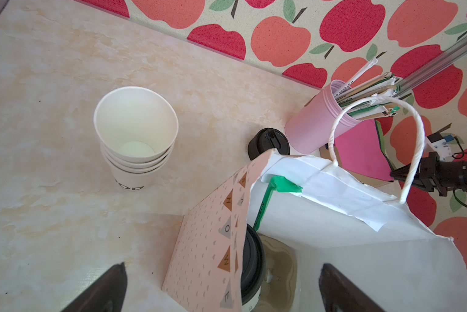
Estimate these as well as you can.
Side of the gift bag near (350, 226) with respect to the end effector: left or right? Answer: Right.
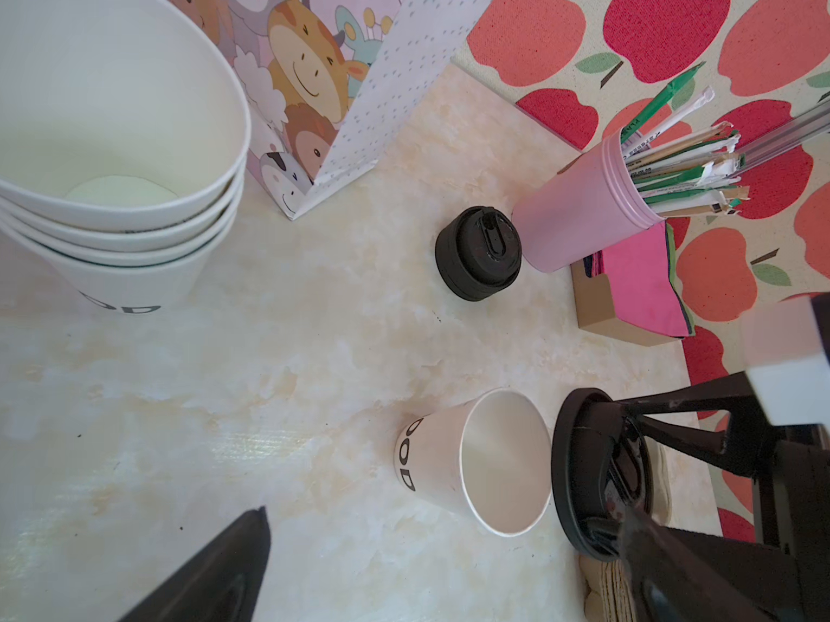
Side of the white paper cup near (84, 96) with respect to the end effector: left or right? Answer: Left.
